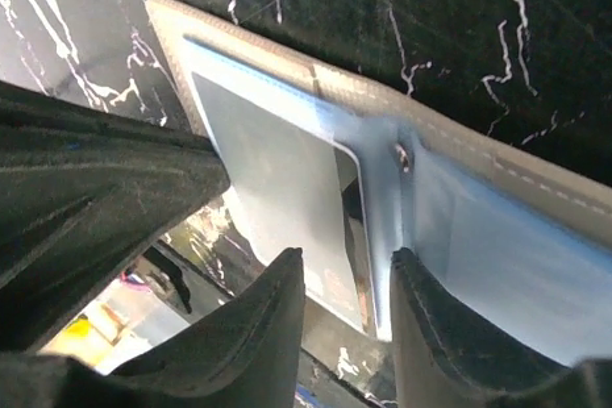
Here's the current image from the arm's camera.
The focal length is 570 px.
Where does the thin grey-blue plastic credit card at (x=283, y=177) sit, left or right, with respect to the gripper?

left

